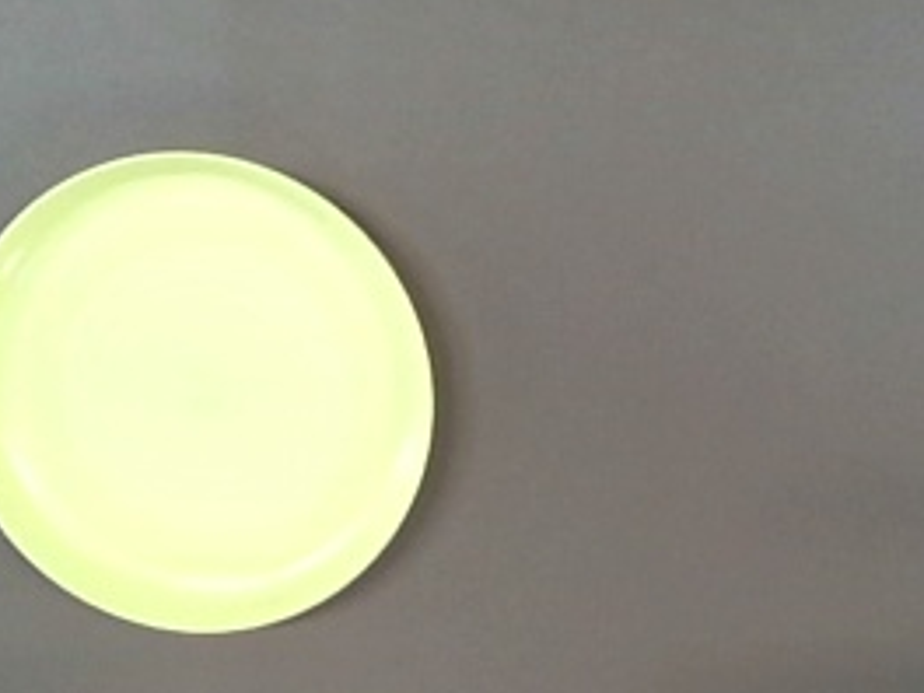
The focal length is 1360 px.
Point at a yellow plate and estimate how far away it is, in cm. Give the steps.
Pixel: (187, 351)
Edge pixels: (192, 155), (192, 631)
Apparent size = 631 - 155 = 476 px
Real size: about 18.5 cm
Depth = focal length * real size / apparent size = 1360 * 18.5 / 476 = 52.9 cm
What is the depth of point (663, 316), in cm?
51.9
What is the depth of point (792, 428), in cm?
52.7
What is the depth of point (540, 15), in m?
0.495
